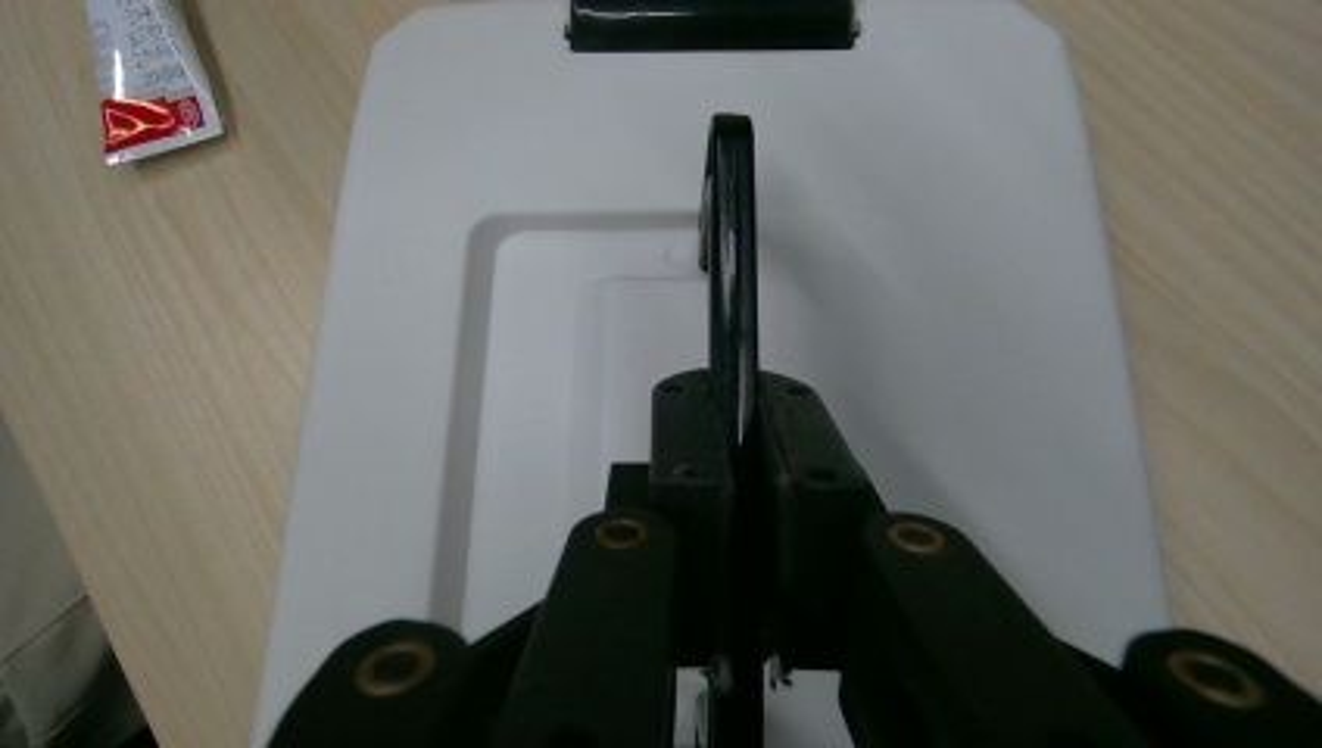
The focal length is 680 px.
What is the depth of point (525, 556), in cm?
13.1
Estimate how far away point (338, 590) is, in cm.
14.2
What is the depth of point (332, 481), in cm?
15.1
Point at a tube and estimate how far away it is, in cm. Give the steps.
Pixel: (148, 79)
Opposite edges: (99, 83), (204, 72)
Size in the image = sqrt((204 - 99)^2 + (83 - 72)^2) = 106 px
Actual size ≈ 3.0 cm
Depth = focal length * actual size / size in the image = 680 * 3.0 / 106 = 19.2 cm
